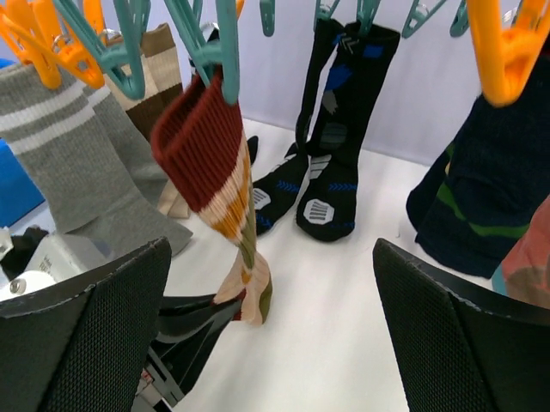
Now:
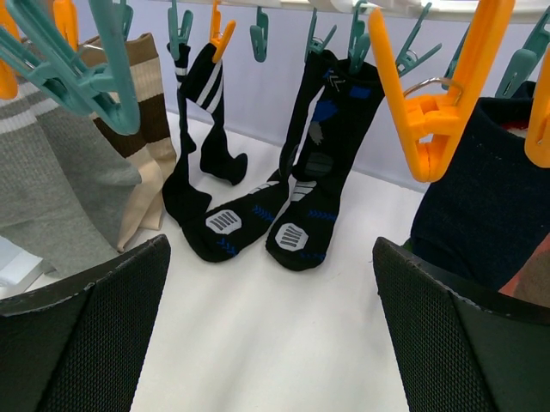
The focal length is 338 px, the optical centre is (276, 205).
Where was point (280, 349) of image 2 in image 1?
[314, 315]
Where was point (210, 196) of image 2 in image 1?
hidden
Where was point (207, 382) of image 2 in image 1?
[246, 344]
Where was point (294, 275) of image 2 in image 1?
[323, 247]
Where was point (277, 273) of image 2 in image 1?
[307, 245]
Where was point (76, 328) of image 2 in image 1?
on the gripper
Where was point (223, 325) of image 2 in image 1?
hidden
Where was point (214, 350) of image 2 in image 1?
hidden
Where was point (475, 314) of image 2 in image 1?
on the gripper
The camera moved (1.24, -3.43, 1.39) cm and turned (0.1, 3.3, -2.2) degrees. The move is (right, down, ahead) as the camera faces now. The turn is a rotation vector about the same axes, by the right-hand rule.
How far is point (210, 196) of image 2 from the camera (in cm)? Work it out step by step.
Match in image 1: hidden, so can't triangulate
Depth by eye ≈ 54.3 cm
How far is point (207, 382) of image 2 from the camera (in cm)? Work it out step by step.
Match in image 1: (246, 344)
Lens distortion: small
With the camera's turn undone = (246, 344) rotated by (-0.1, -3.3, 2.2) degrees = (221, 344)
Parallax in y = 344 − 382 = -38 px
Pixels from centre = 344 − 205 = 139 px
Depth = (focal length × move down − pixels from centre × move ahead) ÷ parallax = (338 × (-3.43) − 139 × 1.39) ÷ (-38) = (-1159.34 − 193.21) ÷ (-38) = -1352.55 ÷ (-38) = 35.6 cm
